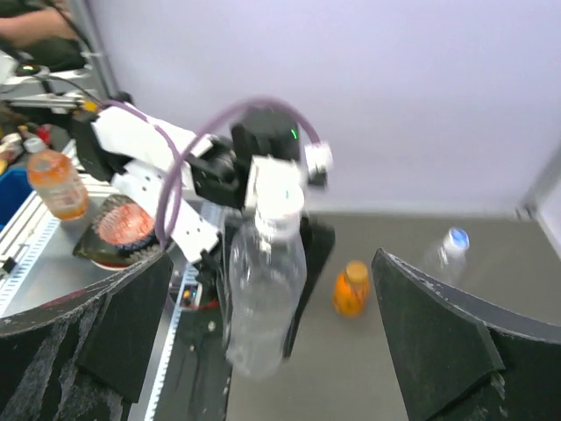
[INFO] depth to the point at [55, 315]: 8 centimeters
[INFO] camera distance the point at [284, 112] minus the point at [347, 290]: -26 centimeters
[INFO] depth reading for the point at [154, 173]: 55 centimeters
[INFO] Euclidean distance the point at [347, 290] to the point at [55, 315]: 57 centimeters
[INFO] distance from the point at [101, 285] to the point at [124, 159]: 48 centimeters
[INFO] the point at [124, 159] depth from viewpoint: 53 centimeters
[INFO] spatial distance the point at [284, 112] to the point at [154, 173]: 28 centimeters
